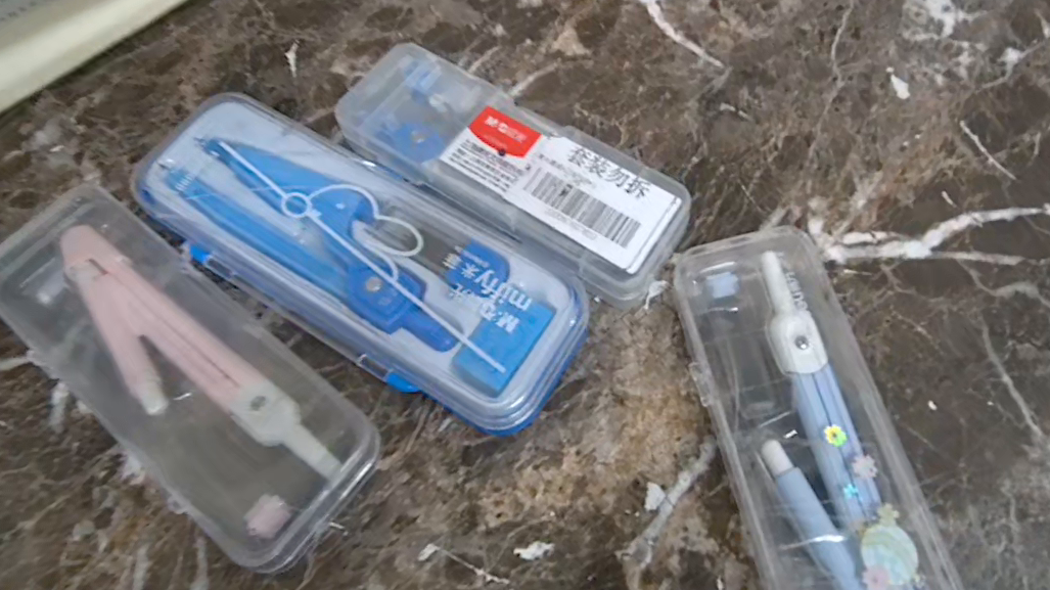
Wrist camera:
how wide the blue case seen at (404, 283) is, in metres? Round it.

The span of the blue case seen at (404, 283) from edge to edge is 0.05 metres.

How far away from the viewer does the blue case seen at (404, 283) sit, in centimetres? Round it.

The distance from the camera to the blue case seen at (404, 283) is 21 centimetres.

